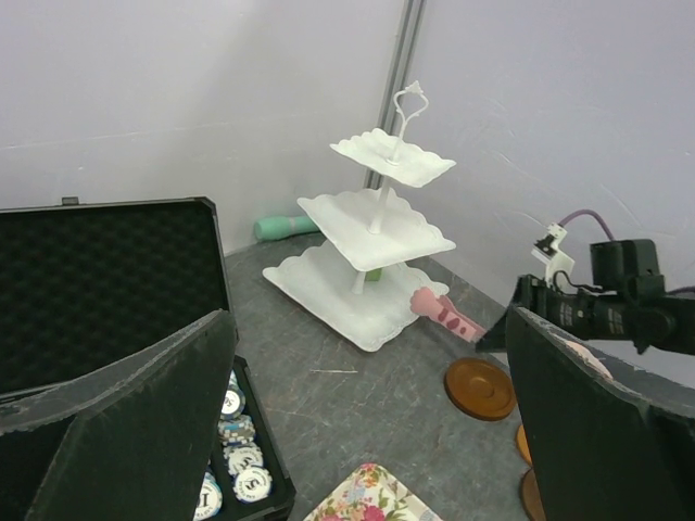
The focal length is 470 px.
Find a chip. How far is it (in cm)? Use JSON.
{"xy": [253, 480], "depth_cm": 47.9}
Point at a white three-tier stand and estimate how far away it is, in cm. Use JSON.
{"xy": [378, 233], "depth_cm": 75.6}
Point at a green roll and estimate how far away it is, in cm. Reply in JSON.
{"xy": [276, 228], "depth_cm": 89.9}
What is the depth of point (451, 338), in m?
0.791
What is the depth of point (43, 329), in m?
0.528
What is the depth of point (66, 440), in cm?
6.5
